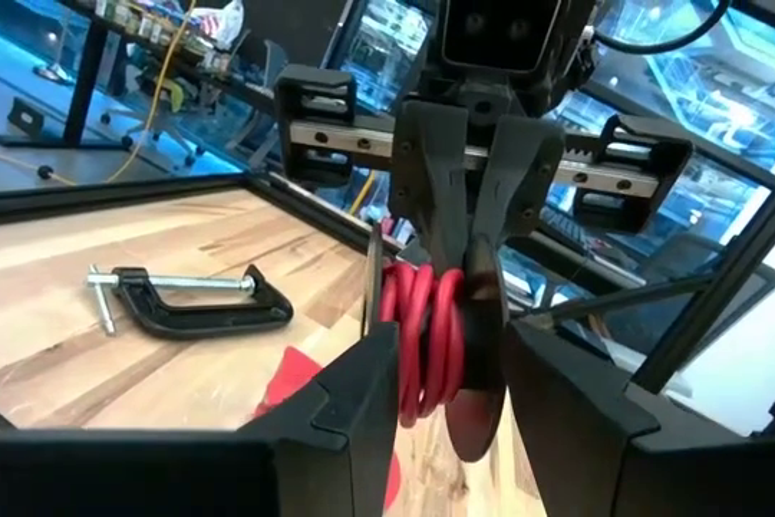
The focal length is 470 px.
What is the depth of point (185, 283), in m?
0.421
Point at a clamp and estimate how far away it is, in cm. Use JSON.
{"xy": [170, 322], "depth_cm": 36.5}
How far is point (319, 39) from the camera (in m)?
3.339
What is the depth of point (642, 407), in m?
0.063
